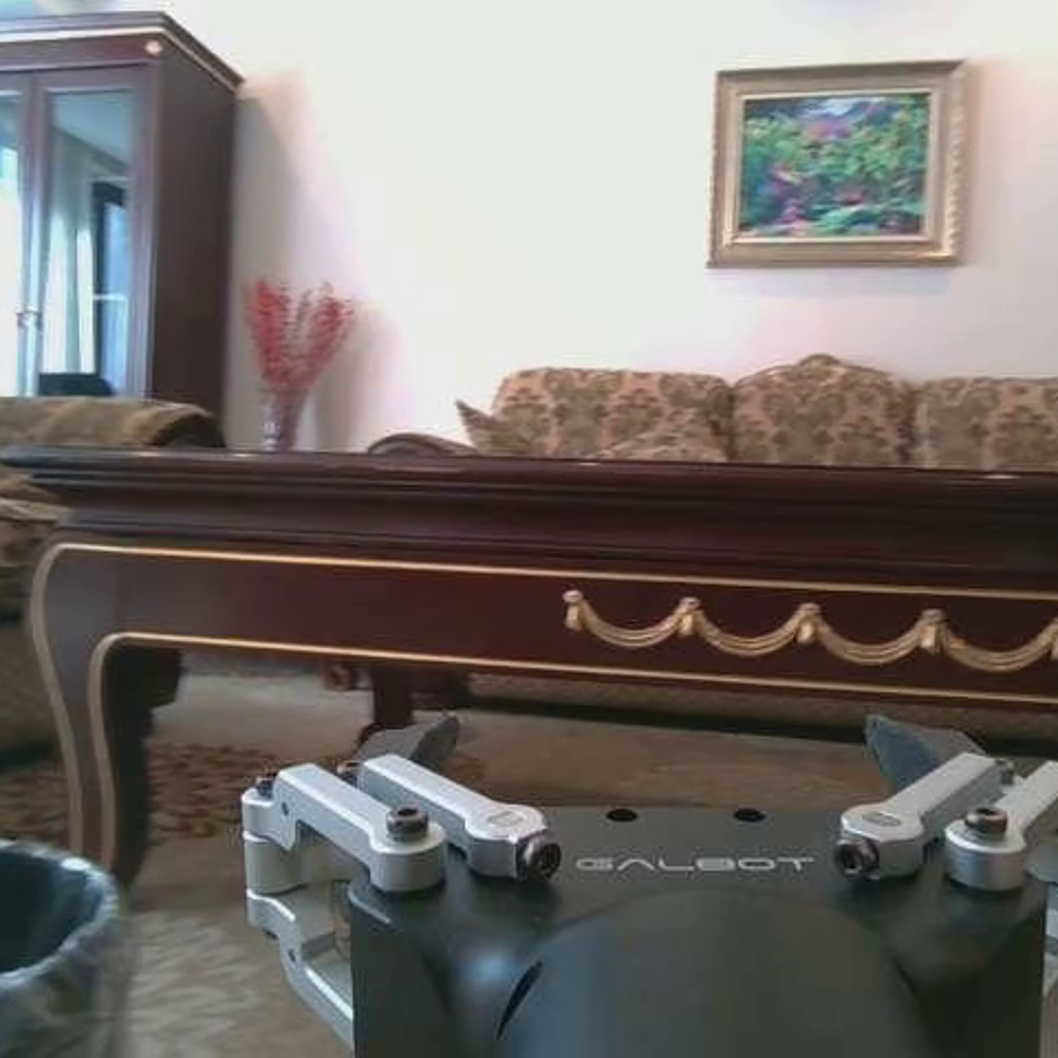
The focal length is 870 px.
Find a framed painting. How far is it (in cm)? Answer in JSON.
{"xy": [836, 164], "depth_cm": 281.8}
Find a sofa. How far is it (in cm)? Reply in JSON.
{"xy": [854, 417], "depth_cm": 252.5}
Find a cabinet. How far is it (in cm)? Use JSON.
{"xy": [71, 210], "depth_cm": 293.9}
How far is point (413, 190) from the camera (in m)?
3.102
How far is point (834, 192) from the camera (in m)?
2.821
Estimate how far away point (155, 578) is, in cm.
91.6
